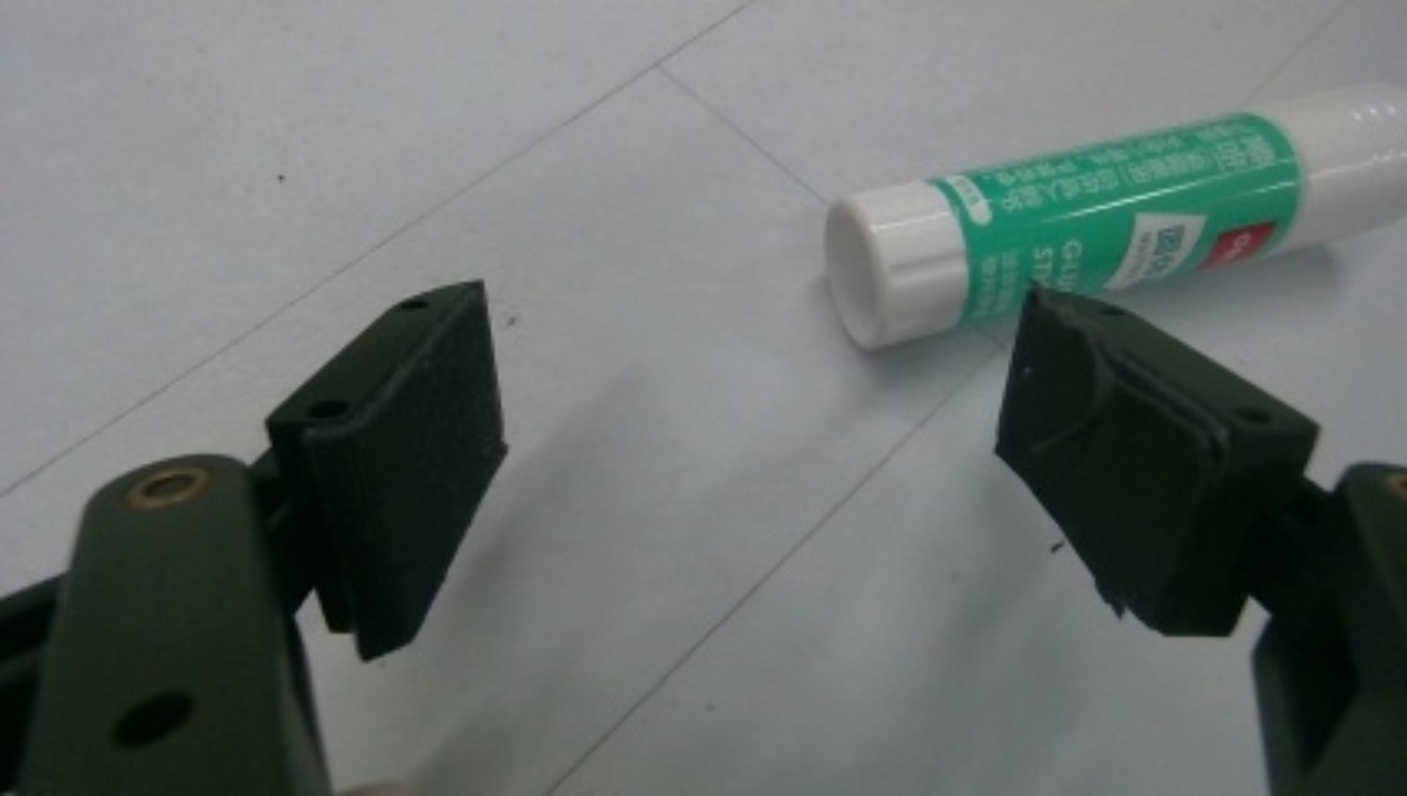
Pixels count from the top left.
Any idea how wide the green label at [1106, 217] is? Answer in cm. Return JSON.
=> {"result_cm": 2.2}
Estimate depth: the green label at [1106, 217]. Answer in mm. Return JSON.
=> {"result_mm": 108}
